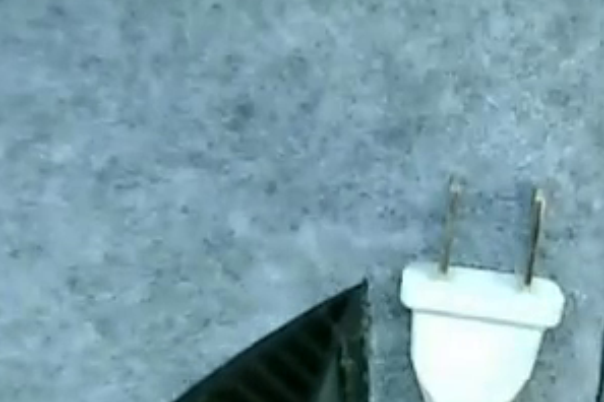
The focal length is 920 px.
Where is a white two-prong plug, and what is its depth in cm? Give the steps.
Location: (482, 321)
Endpoints: (413, 319), (530, 372)
Size in pixels = sqrt((530 - 413)**2 + (372 - 319)**2) = 128 px
True size ~ 1.9 cm
Distance from the camera = focal length * true size / size in pixels = 920 * 1.9 / 128 = 13.7 cm
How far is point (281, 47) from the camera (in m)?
0.131
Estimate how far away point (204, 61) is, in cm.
13.2
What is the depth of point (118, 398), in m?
0.152
